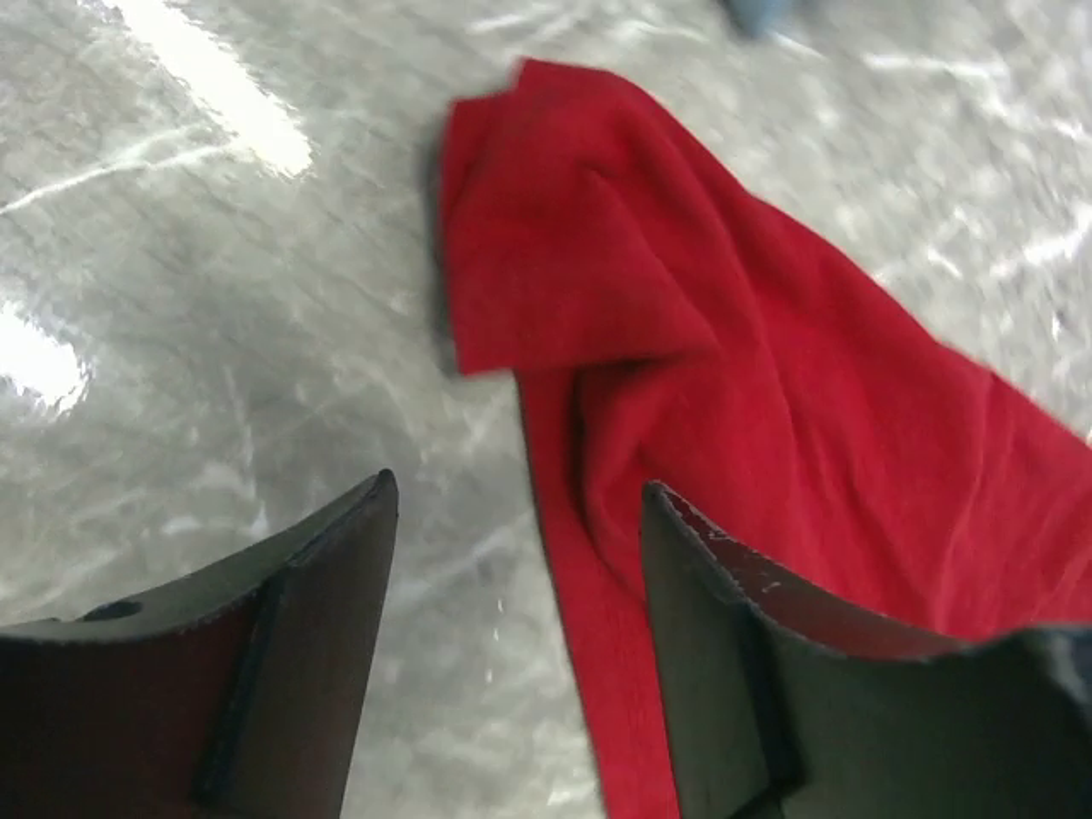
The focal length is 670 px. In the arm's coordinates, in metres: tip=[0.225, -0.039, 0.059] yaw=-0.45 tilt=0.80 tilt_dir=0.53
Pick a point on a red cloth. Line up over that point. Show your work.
Red cloth: pixel (691, 342)
Spot straight below the gripper: (436, 437)
Offset right in the image ≈ 0.059 m
Offset up in the image ≈ 0.029 m
Image right, in the arm's axes = (cos(yaw), sin(yaw)) = (cos(-0.45), sin(-0.45)) = (0.900, -0.435)
Image up, in the arm's axes = (-sin(yaw), cos(yaw)) = (0.435, 0.900)
Move = offset right × image right + offset up × image up = 0.059 × (0.900, -0.435) + 0.029 × (0.435, 0.900) = (0.066, 0.000) m
Goal = tip + move = (0.225, -0.039) + (0.066, 0.000) = (0.291, -0.039) m
Distance to move = √(0.066² + 0.000²) = 0.066 m
Already lined up (within 0.02 m)? 0.066 ≥ 0.02, so no
